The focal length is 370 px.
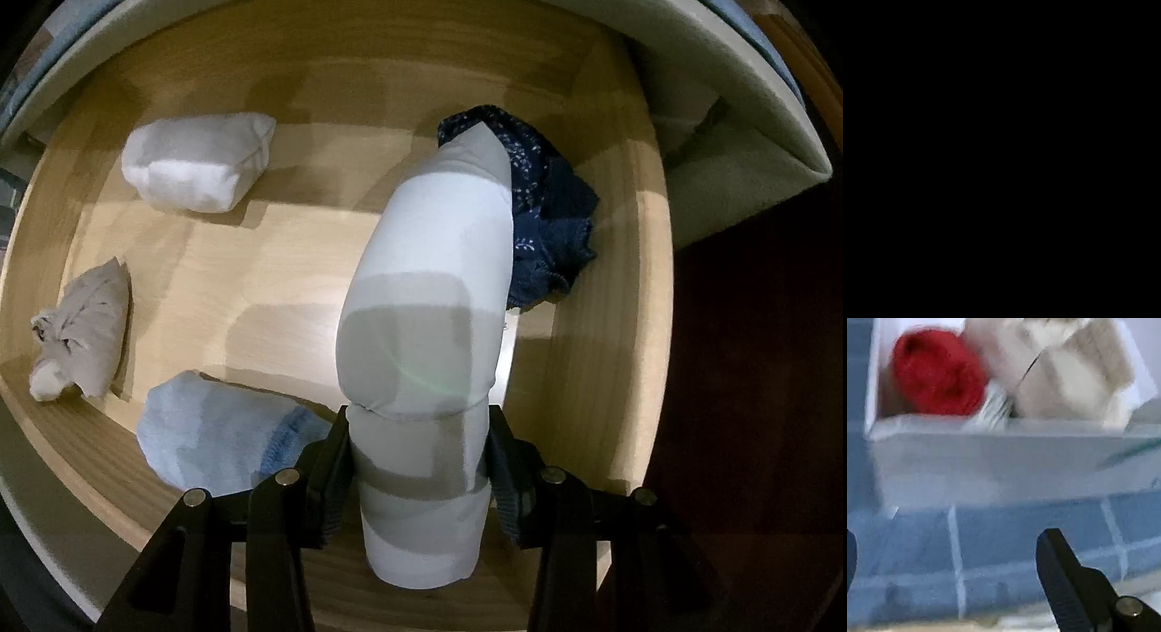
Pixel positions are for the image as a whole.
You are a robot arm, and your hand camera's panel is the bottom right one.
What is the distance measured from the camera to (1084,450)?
0.717 ft

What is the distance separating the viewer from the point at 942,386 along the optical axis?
0.21m

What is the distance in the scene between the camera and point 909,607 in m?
0.23

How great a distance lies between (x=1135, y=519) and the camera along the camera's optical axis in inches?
12.05

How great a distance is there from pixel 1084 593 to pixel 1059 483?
179 mm

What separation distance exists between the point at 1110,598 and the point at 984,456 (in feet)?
0.44

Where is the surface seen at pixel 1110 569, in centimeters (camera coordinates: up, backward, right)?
(-7.6, -27.9, 8.6)

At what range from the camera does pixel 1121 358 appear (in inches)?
9.80

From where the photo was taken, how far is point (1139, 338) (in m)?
0.39

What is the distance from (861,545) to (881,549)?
0.051 feet

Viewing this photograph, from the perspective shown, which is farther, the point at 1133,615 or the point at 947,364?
the point at 947,364

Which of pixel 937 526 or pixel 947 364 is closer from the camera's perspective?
pixel 947 364

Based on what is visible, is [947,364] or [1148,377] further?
[1148,377]

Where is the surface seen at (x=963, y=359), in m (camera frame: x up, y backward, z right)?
(0.068, -0.209, -0.023)

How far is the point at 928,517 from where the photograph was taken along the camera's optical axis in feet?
0.89

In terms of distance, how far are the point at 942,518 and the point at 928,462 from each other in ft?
0.26

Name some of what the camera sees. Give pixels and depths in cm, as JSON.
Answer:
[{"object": "red roll", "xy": [939, 373], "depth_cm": 20.9}, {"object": "blue checked cloth", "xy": [891, 542], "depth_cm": 25.4}, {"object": "white box", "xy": [1046, 453], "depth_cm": 21.5}]

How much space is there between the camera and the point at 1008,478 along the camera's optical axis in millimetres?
242
